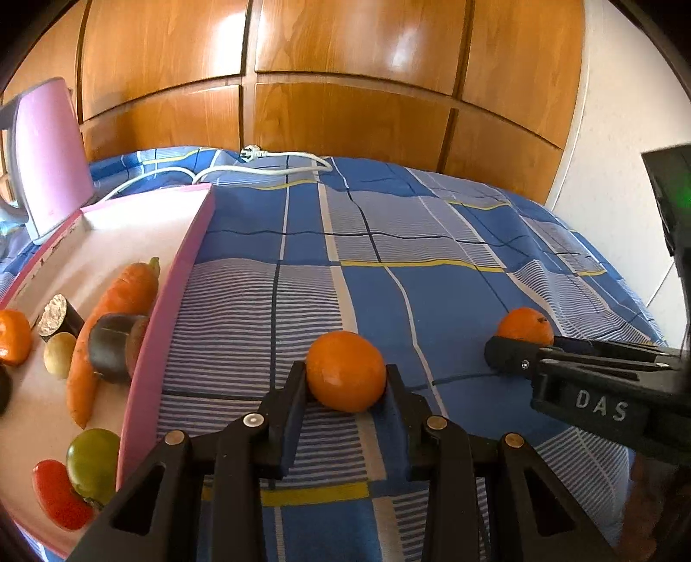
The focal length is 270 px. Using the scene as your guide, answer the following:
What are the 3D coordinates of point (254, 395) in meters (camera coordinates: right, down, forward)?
(-0.040, 0.042, 0.110)

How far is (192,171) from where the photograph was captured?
34.3 cm

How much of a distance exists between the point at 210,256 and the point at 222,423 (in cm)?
13.6

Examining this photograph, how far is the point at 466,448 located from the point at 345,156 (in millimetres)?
492

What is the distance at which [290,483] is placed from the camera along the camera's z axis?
8.3 centimetres

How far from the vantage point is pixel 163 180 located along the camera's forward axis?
0.973 ft

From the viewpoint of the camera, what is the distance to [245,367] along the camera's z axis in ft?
0.395

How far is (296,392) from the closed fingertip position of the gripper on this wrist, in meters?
0.039

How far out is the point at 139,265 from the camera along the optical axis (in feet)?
0.405

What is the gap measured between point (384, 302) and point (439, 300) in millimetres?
42

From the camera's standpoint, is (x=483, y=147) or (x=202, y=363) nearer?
(x=202, y=363)

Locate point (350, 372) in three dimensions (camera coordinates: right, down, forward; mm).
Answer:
(3, 28, 101)

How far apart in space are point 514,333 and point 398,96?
0.457 metres

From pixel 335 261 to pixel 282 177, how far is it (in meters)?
0.182

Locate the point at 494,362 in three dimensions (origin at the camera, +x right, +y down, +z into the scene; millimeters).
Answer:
(87, 35, 132)

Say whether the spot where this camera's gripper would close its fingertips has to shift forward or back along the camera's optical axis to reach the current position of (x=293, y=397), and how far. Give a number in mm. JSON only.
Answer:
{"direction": "back", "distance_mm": 38}

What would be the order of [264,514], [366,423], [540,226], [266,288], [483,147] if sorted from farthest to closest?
[483,147]
[540,226]
[266,288]
[366,423]
[264,514]

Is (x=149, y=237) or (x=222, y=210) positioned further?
(x=222, y=210)

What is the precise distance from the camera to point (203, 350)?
123 millimetres

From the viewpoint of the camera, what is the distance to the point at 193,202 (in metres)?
0.225

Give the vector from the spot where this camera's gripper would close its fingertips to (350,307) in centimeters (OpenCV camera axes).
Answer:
(0.5, -3.1, 3.2)

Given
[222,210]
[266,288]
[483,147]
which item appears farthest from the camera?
[483,147]

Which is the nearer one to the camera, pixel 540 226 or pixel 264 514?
pixel 264 514

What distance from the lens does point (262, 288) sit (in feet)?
0.546

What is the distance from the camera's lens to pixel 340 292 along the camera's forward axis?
0.172 metres

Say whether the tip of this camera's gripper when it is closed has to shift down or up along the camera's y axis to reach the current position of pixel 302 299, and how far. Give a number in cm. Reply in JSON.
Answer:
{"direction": "up", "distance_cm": 3.6}

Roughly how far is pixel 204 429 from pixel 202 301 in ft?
0.277
